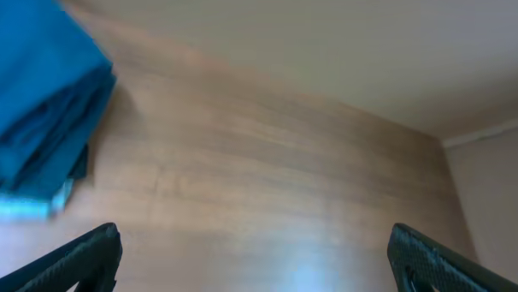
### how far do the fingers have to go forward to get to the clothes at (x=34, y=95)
About 226 mm.

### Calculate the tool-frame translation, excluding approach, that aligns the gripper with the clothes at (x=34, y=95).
Left 250 mm; down 20 mm.

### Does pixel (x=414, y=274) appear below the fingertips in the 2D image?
Yes.

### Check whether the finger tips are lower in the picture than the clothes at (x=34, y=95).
Yes.

